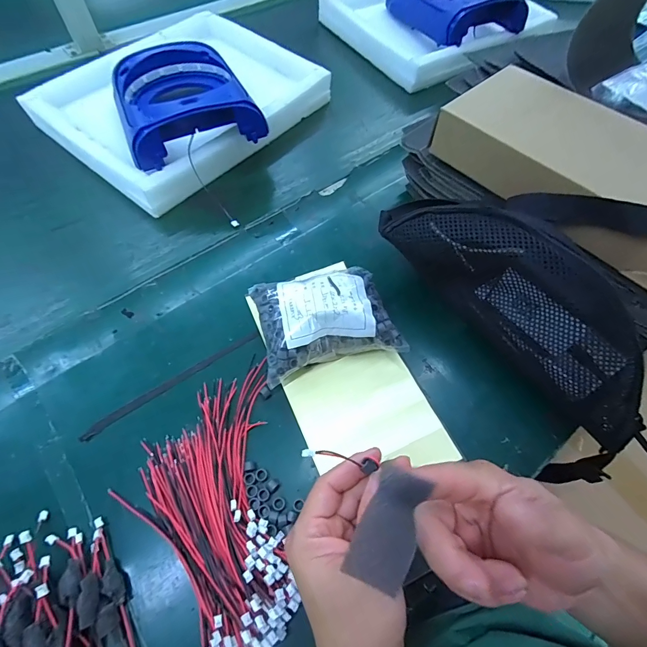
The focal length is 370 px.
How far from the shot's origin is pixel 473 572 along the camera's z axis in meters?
0.181

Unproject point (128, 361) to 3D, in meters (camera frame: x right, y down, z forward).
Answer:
(-0.197, 0.039, 0.370)

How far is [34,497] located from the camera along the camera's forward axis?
0.305 m

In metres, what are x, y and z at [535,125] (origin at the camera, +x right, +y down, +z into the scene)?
(0.239, -0.223, 0.412)

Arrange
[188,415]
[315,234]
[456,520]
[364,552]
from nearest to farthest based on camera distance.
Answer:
1. [364,552]
2. [456,520]
3. [188,415]
4. [315,234]

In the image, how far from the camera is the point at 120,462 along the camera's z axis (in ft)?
1.055

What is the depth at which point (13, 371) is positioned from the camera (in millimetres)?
358

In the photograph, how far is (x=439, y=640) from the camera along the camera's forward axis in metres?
0.318

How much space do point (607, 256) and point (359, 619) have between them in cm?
36.0

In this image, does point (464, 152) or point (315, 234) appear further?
point (315, 234)

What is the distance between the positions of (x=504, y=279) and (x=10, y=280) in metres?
0.525

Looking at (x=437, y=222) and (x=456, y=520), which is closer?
(x=456, y=520)

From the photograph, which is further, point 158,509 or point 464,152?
point 464,152

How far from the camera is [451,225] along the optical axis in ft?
1.110

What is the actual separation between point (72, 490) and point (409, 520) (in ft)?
0.953

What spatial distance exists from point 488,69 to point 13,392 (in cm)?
67.0

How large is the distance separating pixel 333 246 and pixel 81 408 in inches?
12.43

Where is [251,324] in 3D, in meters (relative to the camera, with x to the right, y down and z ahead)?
(-0.077, 0.001, 0.390)

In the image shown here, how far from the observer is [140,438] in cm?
33.4

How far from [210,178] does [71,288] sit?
0.696 feet

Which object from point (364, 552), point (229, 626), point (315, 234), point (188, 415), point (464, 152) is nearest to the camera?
point (364, 552)

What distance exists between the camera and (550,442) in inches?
13.14

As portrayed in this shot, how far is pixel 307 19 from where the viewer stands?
0.682 m
